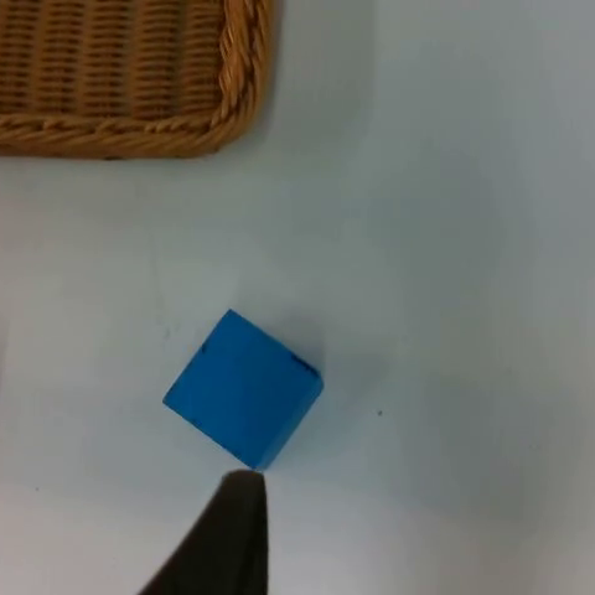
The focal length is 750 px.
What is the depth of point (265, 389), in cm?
32.5
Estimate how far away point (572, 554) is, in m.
0.341
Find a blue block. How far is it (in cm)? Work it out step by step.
Position in the image: (244, 389)
Opposite edges: (211, 438), (279, 343)
Size in pixels = √((279 − 211)² + (438 − 343)²) = 117 px
Physical size ≈ 5.0 cm
Distance = focal length × physical size ÷ size in pixels = 750 × 5.0 ÷ 117 = 32.1 cm
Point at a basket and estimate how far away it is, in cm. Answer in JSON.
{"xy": [104, 79], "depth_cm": 39.6}
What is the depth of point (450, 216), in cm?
38.3
